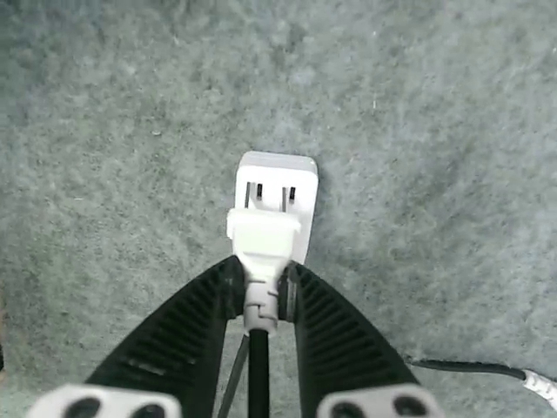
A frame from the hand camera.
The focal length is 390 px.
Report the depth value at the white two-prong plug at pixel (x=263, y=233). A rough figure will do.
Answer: 13 centimetres.
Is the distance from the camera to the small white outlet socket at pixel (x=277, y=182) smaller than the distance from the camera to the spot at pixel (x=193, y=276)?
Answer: Yes.
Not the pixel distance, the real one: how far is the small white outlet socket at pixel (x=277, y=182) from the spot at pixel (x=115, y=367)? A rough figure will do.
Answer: 8 centimetres.
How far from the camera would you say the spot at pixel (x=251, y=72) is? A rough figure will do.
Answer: 14 centimetres.
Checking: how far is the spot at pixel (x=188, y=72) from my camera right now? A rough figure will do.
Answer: 14 centimetres.
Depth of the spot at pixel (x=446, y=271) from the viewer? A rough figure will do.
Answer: 18 centimetres.
